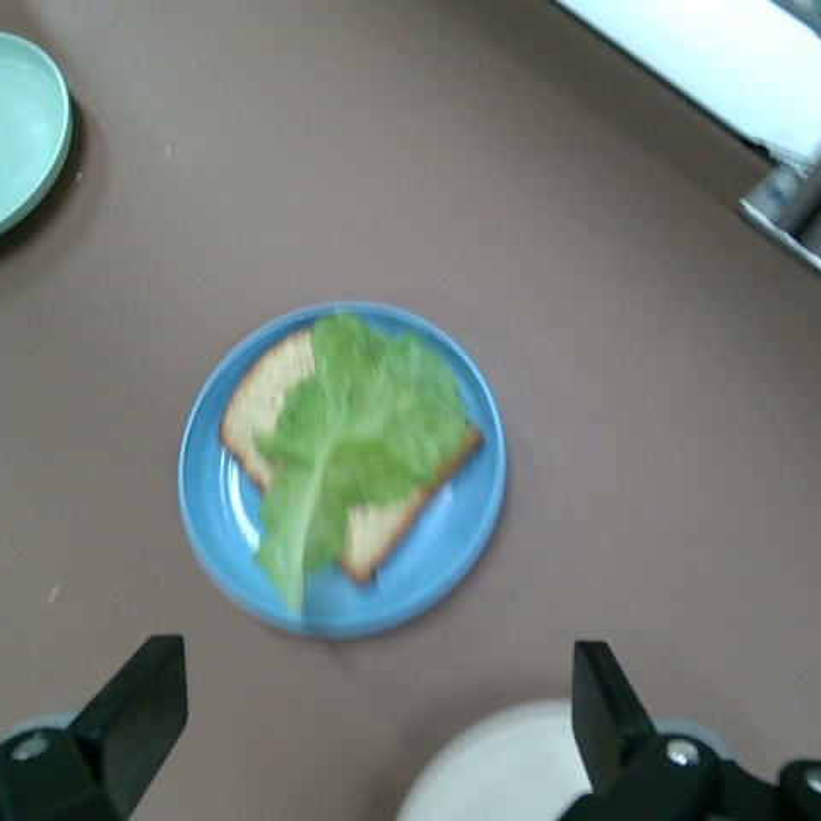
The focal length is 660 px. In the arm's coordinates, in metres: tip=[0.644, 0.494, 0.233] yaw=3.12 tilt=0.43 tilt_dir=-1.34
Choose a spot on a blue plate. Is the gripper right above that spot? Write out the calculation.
Blue plate: at (411, 577)
Going straight down, the gripper lands at: (454, 634)
Gap right in the picture: about -0.024 m
Gap up in the picture: about 0.032 m
Picture right, in the arm's axes = (cos(yaw), sin(yaw)) = (cos(3.12), sin(3.12)) = (-1.000, 0.022)
Picture up, in the arm's axes = (-sin(yaw), cos(yaw)) = (-0.022, -1.000)
Move = gap right * picture right + gap up * picture up = -0.024 * (-1.000, 0.022) + 0.032 * (-0.022, -1.000) = (0.023, -0.033) m
Goal = tip + move = (0.644, 0.494) + (0.023, -0.033) = (0.667, 0.461) m
Length of the move = sqrt(0.023^2 + (-0.033)^2) = 0.040 m
Lined up (within 0.02 m)? 0.040 >= 0.02, so no
